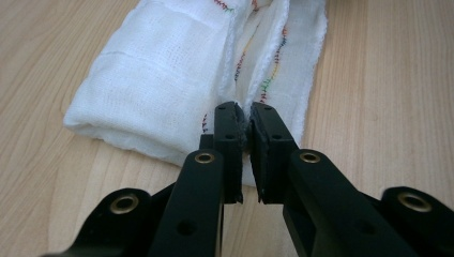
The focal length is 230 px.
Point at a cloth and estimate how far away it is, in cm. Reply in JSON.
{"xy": [196, 54], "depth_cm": 14.0}
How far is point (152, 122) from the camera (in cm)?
12.4
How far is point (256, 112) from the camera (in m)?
0.100
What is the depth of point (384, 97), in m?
0.144
